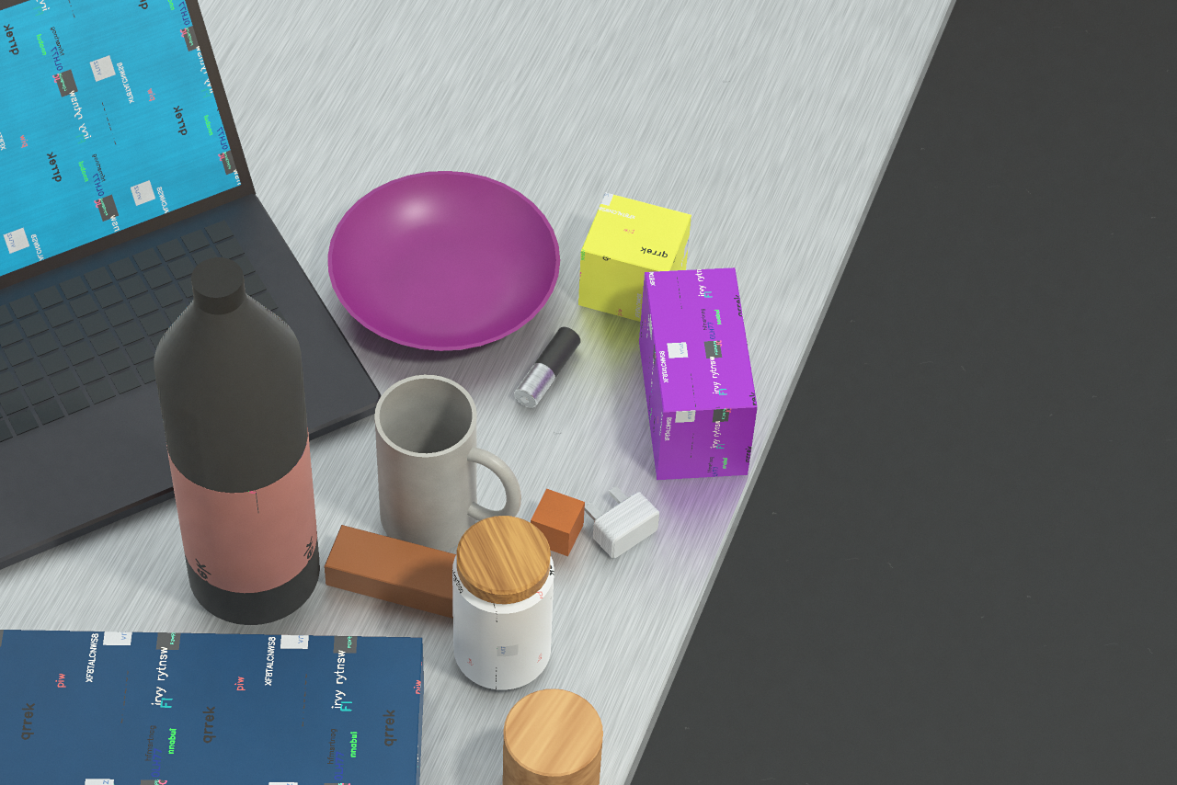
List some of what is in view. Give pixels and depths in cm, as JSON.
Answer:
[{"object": "box", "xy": [697, 373], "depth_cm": 177.6}, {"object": "mug", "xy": [436, 481], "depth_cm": 171.2}]

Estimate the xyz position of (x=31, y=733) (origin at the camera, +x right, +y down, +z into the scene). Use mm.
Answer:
(-342, 210, 1619)

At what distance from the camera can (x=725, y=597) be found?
2.624 meters

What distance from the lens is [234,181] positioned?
1.939 meters

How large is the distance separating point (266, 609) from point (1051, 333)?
133.3cm

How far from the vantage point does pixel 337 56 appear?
6.728 ft

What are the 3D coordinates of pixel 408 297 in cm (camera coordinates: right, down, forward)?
(-13.0, -6.9, 190.5)

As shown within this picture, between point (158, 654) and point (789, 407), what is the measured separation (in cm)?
122.1

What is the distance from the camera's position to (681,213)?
1.883 meters

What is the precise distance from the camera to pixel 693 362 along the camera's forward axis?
1782 millimetres

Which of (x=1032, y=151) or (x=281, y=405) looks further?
(x=1032, y=151)

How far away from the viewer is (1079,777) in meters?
2.517

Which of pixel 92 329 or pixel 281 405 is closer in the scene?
pixel 281 405

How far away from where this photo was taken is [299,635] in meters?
1.667

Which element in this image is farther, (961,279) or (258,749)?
(961,279)

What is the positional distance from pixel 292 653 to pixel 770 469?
112.7cm

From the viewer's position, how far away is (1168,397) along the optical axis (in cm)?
279.2

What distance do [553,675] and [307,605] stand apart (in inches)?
6.75
